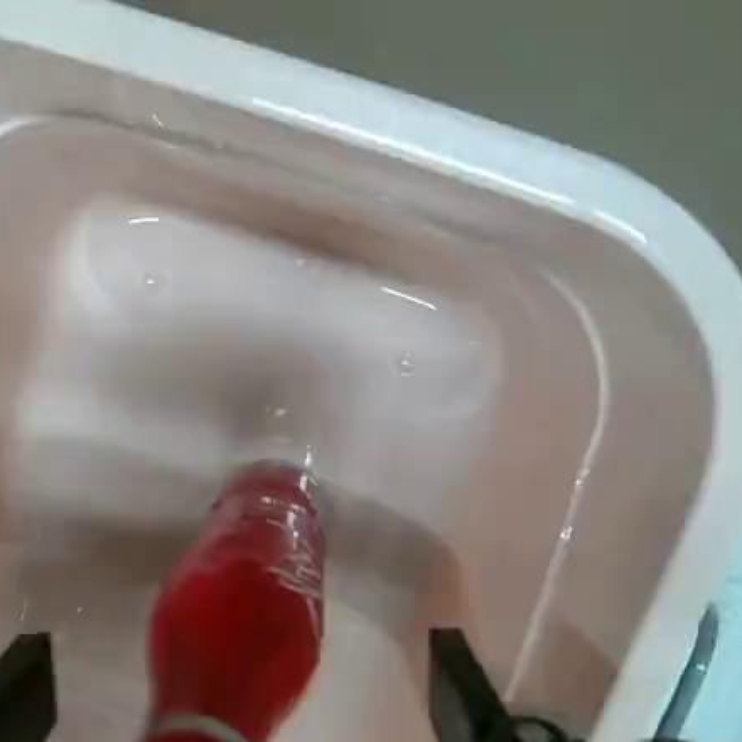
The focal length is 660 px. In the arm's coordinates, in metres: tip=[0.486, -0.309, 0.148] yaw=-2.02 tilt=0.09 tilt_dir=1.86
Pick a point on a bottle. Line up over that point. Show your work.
Bottle: pixel (247, 607)
Spot straight below the gripper: (255, 598)
Offset right in the image ≈ -0.002 m
Offset up in the image ≈ -0.001 m
Image right, in the arm's axes = (cos(yaw), sin(yaw)) = (cos(-2.02), sin(-2.02)) = (-0.434, -0.901)
Image up, in the arm's axes = (-sin(yaw), cos(yaw)) = (0.901, -0.434)
Move = offset right · image right + offset up · image up = -0.002 · (-0.434, -0.901) + (-0.001) · (0.901, -0.434) = (0.000, 0.002) m
Target = tip + move = (0.486, -0.309) + (0.000, 0.002) = (0.486, -0.307) m
Length of the move = √(0.000² + 0.002²) = 0.002 m
Lined up already (within 0.02 m)? 0.002 < 0.02, so yes
